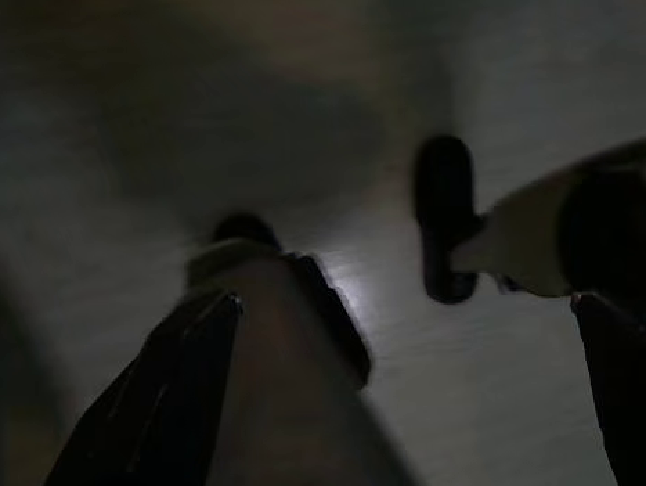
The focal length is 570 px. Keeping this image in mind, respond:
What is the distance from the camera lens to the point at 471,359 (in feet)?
2.21

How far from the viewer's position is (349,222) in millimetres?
619

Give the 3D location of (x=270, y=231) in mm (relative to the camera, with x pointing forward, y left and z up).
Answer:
(606, 55, 12)

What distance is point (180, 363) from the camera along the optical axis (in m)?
0.08

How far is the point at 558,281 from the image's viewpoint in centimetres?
35.3

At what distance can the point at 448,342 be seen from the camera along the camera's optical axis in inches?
26.14

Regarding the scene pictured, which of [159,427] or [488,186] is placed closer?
[159,427]

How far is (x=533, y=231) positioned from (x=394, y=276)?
10.77 inches

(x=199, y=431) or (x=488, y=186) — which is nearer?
(x=199, y=431)

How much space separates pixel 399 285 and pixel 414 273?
23mm

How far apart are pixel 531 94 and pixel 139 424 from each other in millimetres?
641

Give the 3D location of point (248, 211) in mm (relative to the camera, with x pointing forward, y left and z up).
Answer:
(600, 77, 33)

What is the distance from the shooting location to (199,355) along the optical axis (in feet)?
0.30

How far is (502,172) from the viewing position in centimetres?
63.5

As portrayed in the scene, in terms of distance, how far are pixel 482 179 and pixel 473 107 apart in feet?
0.27

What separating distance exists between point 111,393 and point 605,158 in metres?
0.33

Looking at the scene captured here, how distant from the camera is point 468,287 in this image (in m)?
0.63

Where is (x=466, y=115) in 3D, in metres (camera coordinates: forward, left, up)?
(0.618, -0.160, 0.141)

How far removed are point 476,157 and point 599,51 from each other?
0.641 feet

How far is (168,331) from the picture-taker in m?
0.09
